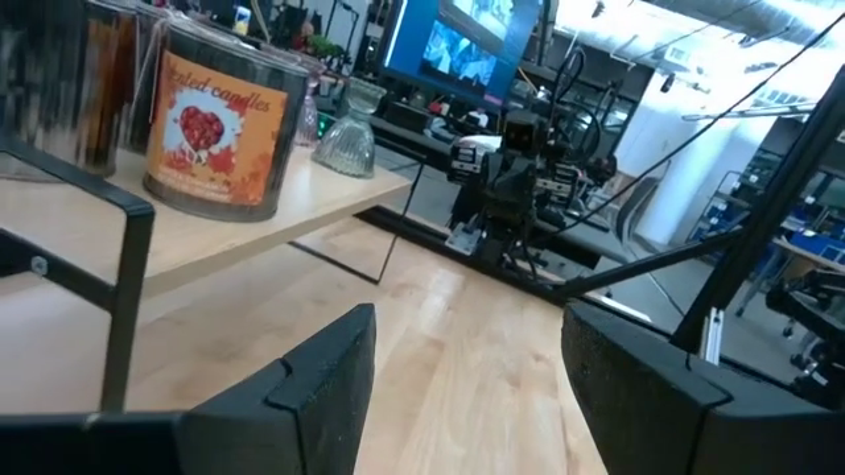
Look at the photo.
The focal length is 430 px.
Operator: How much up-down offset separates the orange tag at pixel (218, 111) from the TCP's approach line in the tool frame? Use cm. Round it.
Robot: up by 4 centimetres
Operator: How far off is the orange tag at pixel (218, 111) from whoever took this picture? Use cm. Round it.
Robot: around 22 centimetres
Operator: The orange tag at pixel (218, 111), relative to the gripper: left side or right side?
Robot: left
